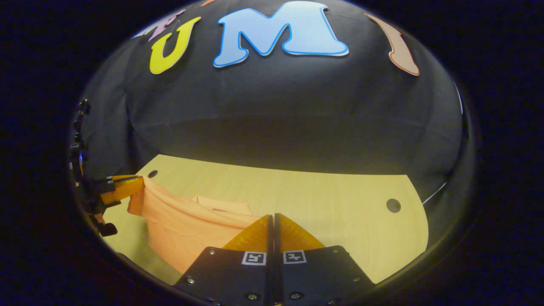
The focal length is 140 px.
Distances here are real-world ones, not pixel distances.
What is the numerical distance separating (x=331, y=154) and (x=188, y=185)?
446 millimetres

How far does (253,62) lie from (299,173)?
37.6cm

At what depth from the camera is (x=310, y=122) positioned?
31.9 centimetres

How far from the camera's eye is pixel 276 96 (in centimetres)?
29.9

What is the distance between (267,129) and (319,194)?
238 millimetres

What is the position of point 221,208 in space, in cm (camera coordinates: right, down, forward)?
(-12.1, 14.1, 28.6)

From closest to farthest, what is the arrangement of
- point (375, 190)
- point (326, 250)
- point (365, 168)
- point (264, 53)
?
1. point (326, 250)
2. point (264, 53)
3. point (375, 190)
4. point (365, 168)

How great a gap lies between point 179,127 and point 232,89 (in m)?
0.28

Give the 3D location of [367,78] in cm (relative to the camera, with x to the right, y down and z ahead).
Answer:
(22.5, -20.8, 21.0)

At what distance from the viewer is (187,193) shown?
0.34 m

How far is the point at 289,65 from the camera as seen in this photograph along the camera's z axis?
0.812 ft

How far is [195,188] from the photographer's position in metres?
0.36

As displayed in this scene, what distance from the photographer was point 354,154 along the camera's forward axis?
1.108 feet

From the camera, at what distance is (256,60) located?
255mm

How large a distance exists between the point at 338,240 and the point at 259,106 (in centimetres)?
39.5

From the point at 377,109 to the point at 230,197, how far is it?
0.46 metres

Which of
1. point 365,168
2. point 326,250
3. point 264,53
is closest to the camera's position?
point 326,250

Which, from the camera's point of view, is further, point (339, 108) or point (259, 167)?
point (259, 167)

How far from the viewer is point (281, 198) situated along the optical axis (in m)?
0.33

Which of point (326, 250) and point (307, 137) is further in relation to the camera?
point (307, 137)

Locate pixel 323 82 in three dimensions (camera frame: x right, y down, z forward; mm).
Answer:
(116, -192, 252)

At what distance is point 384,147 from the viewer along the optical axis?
0.30 metres
